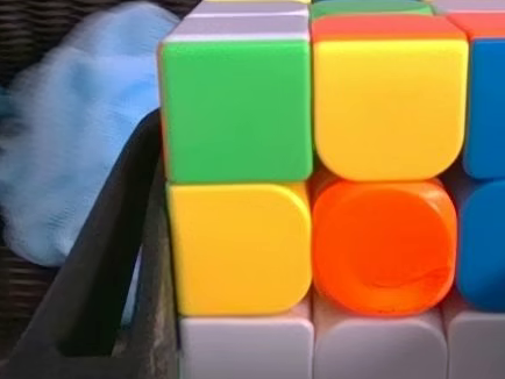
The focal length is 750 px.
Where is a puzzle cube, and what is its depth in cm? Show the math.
Location: (386, 55)
Edge pixels: (312, 97), (466, 97)
Apparent span = 466 - 312 = 154 px
Actual span ≈ 1.8 cm
Depth = focal length * actual span / apparent span = 750 * 1.8 / 154 = 8.8 cm
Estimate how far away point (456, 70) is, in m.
0.088
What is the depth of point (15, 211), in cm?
32.9
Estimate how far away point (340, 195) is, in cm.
9.3
